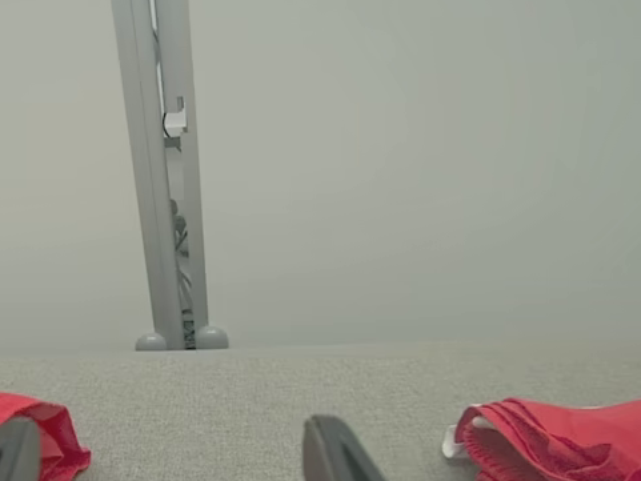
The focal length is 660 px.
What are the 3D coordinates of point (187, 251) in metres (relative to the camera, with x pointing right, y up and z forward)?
(-0.153, -0.009, 0.758)

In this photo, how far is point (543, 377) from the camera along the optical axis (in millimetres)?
449

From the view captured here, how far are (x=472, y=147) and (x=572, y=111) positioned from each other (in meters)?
0.096

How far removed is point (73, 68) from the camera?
67.6 centimetres

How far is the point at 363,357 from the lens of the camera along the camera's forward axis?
472 millimetres

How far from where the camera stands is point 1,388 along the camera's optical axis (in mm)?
409

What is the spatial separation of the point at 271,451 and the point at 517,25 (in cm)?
52.5

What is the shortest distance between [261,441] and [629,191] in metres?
0.568

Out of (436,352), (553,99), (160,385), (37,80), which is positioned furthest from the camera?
(553,99)

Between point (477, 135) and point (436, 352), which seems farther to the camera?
point (477, 135)

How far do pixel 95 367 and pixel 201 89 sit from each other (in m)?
0.355

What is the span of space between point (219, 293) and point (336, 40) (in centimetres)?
28.8

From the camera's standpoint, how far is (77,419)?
0.373 m

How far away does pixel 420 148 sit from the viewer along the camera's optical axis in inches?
29.56

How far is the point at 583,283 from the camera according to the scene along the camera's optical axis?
0.817 meters

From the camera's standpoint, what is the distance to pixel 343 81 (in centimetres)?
72.2

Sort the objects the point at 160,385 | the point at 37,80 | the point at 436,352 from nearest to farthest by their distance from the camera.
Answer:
the point at 160,385, the point at 436,352, the point at 37,80

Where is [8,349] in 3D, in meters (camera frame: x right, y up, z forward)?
(-0.382, -0.126, 0.750)

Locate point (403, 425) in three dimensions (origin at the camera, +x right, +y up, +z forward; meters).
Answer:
(0.047, -0.105, 0.383)

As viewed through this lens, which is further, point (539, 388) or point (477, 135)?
point (477, 135)

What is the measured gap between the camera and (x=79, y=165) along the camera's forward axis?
70.3 centimetres

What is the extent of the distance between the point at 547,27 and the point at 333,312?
0.342 metres
